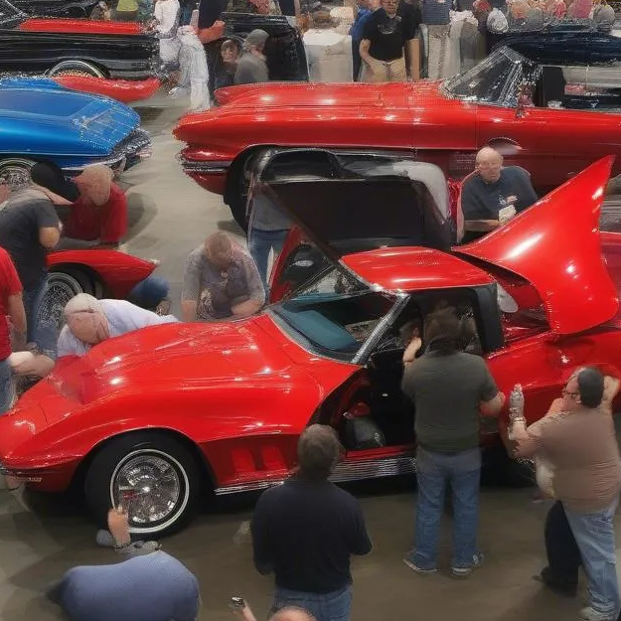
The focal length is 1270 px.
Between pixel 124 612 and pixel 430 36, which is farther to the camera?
pixel 430 36

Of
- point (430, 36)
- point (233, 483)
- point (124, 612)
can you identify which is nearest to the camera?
point (124, 612)

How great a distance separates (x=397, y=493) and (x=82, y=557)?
5.97 ft

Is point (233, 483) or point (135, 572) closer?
point (135, 572)

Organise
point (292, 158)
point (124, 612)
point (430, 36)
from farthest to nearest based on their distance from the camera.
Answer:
1. point (430, 36)
2. point (292, 158)
3. point (124, 612)

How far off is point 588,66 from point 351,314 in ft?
19.0

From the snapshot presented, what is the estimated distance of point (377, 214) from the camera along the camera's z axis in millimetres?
9204

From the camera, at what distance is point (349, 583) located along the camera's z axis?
500 cm

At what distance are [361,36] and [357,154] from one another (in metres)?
5.02

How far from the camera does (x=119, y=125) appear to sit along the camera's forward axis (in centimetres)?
1200

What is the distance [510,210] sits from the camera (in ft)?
30.4

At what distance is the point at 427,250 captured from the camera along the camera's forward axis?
746 centimetres

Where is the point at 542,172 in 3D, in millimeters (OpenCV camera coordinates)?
(2037, -1214, 11249)

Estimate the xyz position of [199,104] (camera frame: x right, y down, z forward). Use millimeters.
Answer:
(-1441, -2659, 16419)

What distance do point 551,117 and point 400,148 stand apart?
4.64 ft

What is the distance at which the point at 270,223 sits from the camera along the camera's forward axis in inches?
369

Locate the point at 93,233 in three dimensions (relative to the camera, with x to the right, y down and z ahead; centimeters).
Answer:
(-164, -58, 954)

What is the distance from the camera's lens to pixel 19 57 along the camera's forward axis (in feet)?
49.1

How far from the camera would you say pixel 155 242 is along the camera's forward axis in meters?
11.4

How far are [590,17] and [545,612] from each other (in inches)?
533

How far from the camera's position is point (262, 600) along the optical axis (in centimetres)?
612

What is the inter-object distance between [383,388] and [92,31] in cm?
1034
